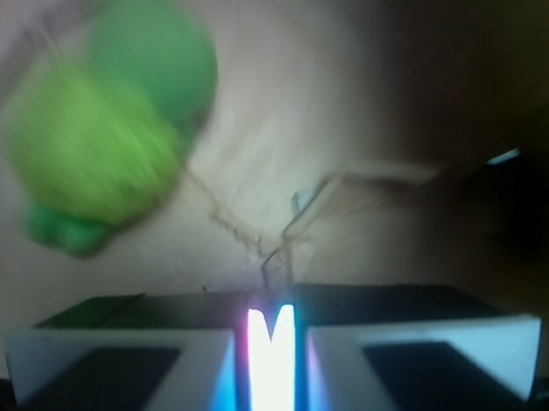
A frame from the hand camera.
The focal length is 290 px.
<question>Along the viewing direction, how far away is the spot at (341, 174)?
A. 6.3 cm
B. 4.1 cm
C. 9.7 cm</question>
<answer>C.</answer>
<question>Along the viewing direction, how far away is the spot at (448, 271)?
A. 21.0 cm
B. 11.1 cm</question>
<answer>B.</answer>
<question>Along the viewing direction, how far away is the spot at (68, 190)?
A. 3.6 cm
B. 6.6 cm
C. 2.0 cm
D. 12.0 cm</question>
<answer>B.</answer>
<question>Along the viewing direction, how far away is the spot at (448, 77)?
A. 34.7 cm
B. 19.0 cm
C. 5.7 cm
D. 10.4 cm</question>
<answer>D.</answer>
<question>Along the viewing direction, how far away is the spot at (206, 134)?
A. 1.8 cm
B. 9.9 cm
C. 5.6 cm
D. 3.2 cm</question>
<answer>B.</answer>
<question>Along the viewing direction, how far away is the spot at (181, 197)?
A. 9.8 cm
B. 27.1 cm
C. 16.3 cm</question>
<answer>A.</answer>
